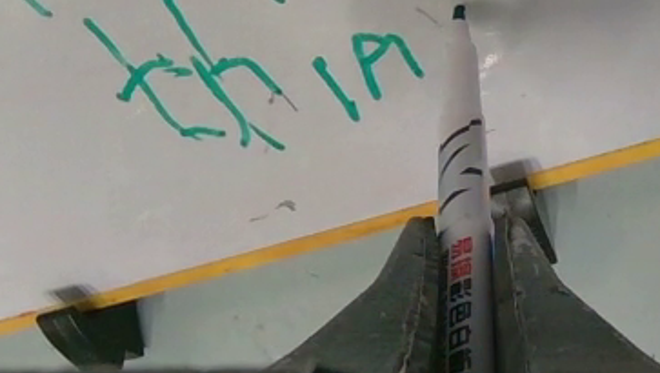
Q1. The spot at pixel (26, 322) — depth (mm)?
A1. Approximately 292mm

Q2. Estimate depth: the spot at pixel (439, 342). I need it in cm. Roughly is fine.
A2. Approximately 9cm

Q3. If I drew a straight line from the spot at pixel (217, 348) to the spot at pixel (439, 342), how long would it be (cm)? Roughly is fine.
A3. Approximately 21cm

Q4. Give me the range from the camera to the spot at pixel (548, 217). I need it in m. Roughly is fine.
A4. Approximately 0.24m

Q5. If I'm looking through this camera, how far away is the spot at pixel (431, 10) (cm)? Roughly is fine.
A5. Approximately 18cm

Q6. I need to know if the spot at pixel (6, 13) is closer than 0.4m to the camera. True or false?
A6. True

